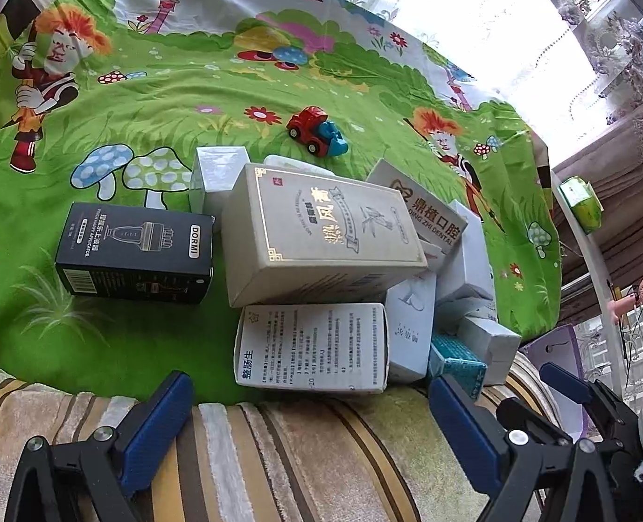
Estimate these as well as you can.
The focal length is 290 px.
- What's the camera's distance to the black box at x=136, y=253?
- 4.5 in
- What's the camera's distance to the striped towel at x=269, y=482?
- 3.2 in
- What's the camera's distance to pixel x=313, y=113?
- 10.1 in
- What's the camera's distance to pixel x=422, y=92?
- 18.7 in
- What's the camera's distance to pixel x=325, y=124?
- 10.2 in
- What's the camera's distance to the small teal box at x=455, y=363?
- 5.6 in
